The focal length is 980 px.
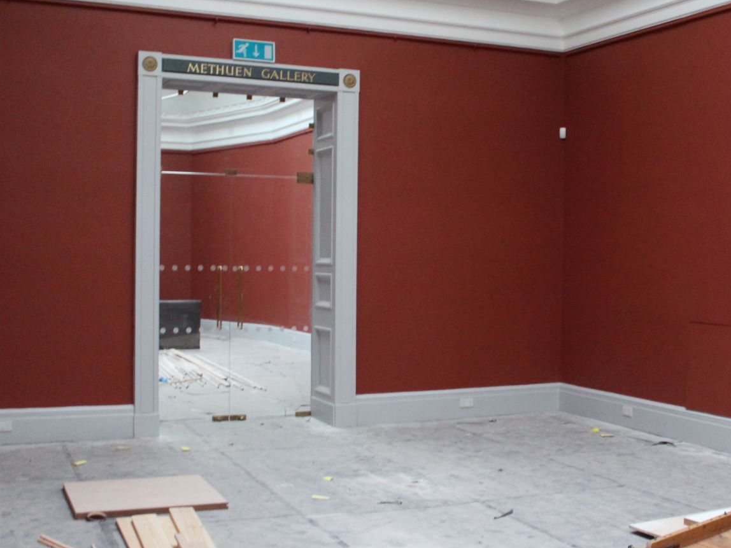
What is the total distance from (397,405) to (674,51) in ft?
13.3

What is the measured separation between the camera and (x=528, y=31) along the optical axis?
31.6 feet

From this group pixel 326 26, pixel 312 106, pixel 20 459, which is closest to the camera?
pixel 20 459

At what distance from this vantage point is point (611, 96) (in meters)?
9.11

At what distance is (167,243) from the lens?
9.41m

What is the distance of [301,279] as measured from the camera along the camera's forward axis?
1057 centimetres

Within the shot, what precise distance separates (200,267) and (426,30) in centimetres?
319

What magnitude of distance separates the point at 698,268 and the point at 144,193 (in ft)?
15.4

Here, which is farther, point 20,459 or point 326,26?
point 326,26

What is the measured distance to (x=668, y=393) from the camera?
27.4 feet

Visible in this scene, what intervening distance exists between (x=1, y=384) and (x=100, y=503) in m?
2.55

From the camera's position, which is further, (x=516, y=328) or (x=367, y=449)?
(x=516, y=328)

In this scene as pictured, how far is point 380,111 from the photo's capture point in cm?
916

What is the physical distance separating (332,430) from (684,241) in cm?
352

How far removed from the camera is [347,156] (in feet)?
29.6

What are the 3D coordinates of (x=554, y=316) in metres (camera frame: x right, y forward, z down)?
(1.93, 9.86, 0.43)

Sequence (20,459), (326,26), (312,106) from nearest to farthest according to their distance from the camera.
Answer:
(20,459), (326,26), (312,106)

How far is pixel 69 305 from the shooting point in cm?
826

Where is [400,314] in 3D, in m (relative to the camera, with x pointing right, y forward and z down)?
(0.33, 9.28, 0.38)

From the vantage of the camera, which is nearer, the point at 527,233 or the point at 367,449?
the point at 367,449

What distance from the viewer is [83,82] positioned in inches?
326

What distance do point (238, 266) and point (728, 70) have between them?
16.7 ft

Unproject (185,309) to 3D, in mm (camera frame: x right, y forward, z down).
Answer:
(-1786, 9982, 348)
